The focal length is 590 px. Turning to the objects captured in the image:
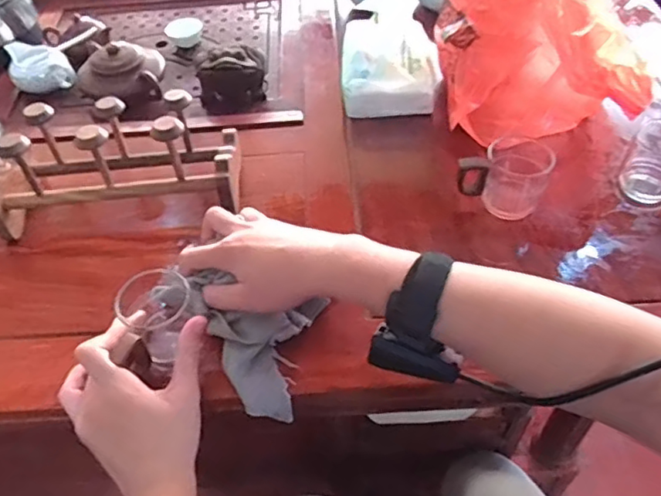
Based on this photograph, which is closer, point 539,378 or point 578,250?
point 539,378

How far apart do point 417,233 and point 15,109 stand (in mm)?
589

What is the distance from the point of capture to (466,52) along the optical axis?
0.633 m

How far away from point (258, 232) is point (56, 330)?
20.1 cm

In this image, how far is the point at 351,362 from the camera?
0.486 meters

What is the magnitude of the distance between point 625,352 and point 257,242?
269 mm

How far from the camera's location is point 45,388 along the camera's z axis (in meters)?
0.481

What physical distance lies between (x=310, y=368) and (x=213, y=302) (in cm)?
9.8

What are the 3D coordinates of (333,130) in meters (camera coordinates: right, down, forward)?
(0.003, -0.139, 0.693)

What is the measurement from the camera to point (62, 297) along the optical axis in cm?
53.6

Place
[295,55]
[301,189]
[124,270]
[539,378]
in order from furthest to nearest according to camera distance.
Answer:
[295,55] > [301,189] > [124,270] > [539,378]

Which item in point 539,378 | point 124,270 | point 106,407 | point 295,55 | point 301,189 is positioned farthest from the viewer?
point 295,55

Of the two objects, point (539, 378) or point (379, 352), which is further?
point (379, 352)

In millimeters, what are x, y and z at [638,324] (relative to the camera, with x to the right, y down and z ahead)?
(186, 46, 359)

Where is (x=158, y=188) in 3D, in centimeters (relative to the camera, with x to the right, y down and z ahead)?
(-17.0, -5.9, 57.7)

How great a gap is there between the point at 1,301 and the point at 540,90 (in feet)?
1.916

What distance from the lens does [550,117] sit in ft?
2.175

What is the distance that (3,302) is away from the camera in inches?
20.89

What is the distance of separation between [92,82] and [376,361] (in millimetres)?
547

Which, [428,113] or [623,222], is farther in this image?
[428,113]

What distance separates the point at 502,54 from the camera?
619 mm

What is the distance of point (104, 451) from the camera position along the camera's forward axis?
0.436 m

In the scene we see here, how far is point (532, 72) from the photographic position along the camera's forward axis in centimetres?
63.5
